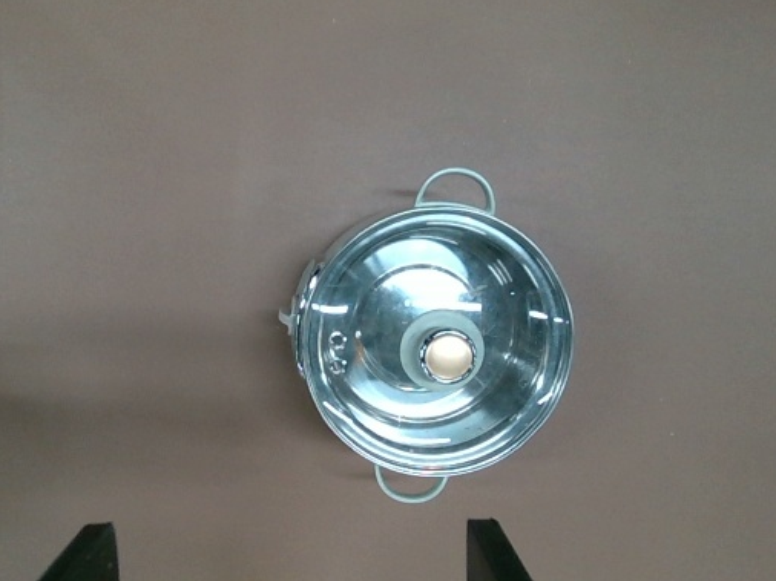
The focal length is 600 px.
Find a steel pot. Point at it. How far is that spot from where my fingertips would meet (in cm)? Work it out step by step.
Where the fingertips would meet: pixel (292, 531), depth ≈ 16.4 cm
Steel pot: pixel (428, 324), depth ≈ 48.4 cm
Ahead = object depth − fingertip depth = 48.4 − 16.4 = 32.0 cm
Right of the fingertips ≈ 8.9 cm
Down from the fingertips ≈ -5.2 cm
Total distance = √(ahead² + right² + down²) = √(32.0² + 8.9² + (-5.2)²) = 33.6 cm
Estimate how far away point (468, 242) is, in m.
0.55
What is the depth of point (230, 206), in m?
0.64
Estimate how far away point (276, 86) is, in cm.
62.2
